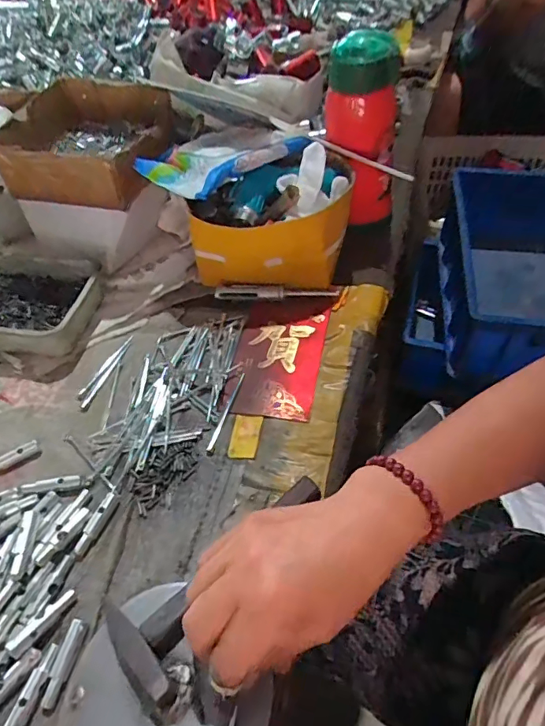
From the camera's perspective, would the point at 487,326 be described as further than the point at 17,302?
Yes

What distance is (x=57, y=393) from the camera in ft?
1.610

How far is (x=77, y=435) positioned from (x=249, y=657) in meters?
0.271

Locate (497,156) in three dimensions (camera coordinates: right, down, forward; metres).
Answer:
(0.646, -0.594, 1.402)

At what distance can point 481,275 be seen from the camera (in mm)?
1015

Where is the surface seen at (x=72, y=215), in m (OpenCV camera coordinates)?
(-0.224, -0.165, 0.546)

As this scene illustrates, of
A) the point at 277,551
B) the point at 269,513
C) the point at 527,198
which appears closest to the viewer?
the point at 277,551

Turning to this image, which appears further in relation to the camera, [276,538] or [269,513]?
[269,513]

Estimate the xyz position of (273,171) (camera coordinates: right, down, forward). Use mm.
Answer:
(1, -214, 544)

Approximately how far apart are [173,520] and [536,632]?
29.9 cm

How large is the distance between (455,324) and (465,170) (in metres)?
0.373

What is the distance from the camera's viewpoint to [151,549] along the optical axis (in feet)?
1.221

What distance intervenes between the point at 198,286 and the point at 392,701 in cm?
47.0

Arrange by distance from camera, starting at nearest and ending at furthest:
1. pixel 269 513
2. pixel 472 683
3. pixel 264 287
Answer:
pixel 269 513
pixel 472 683
pixel 264 287

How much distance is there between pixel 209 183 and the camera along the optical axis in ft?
1.498

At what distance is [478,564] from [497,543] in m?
0.038

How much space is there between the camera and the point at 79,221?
0.552m

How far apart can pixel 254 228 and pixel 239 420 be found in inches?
7.44

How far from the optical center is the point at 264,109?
2.485ft

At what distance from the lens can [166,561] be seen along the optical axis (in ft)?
1.201

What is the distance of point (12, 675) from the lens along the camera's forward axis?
32.0 centimetres

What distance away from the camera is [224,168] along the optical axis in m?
0.470
